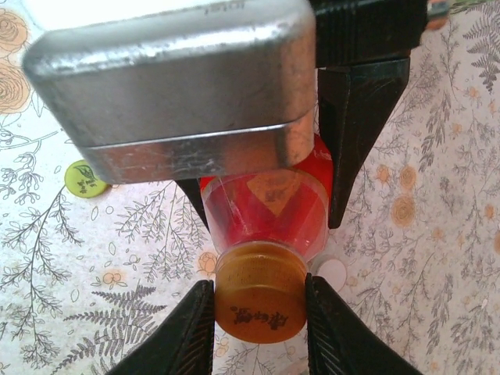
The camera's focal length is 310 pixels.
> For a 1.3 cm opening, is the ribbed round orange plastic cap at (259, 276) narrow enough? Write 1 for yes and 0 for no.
0
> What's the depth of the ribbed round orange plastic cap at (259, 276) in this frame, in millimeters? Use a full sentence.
Seen from the camera, the ribbed round orange plastic cap at (259, 276) lies at a depth of 89 mm.
